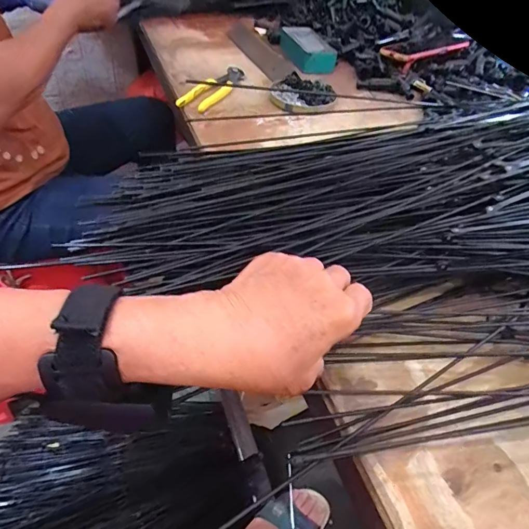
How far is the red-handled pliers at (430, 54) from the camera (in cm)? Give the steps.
Edge pixels: (379, 52), (469, 45)
Physical span across the view ≈ 17.2 cm
Span in pixels = √((469 - 379)² + (52 - 45)²) = 90 px
Focal length ≈ 400 px
Distance = focal length · physical span / span in pixels = 400 · 17.2 / 90 = 76.4 cm
